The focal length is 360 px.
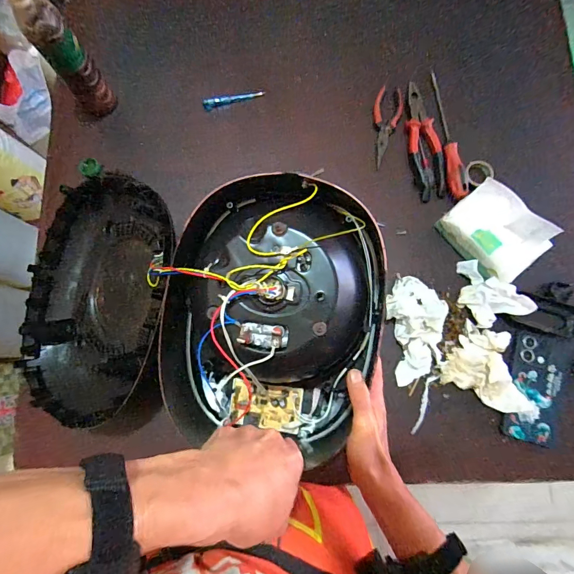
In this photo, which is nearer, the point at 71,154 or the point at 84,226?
the point at 84,226

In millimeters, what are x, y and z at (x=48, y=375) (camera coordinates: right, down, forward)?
(-361, 134, 548)

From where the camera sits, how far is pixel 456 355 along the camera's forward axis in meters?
0.55

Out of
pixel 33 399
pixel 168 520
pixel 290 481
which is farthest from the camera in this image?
pixel 33 399

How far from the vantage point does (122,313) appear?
1.832 feet

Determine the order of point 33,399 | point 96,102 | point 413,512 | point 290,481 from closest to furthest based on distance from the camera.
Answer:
point 290,481 → point 413,512 → point 33,399 → point 96,102

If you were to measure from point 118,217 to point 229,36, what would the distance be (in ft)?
1.22

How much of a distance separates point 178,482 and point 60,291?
0.47 m

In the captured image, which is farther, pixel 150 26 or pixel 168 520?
pixel 150 26

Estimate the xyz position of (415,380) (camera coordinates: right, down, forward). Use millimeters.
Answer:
(197, 144, 557)

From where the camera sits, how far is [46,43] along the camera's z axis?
52.8 centimetres

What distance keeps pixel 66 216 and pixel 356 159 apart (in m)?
0.49

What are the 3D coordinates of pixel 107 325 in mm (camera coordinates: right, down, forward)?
(-279, 60, 560)

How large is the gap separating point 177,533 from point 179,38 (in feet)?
2.34

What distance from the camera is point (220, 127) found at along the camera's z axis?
667 mm

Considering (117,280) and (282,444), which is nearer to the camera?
(282,444)

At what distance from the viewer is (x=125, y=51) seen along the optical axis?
2.042 ft

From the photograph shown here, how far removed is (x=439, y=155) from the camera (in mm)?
617

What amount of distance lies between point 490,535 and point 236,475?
1335mm

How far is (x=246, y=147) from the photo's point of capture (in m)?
0.66

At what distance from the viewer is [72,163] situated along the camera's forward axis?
2.147 ft

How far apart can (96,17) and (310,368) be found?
662mm

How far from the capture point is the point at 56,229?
1.862 ft
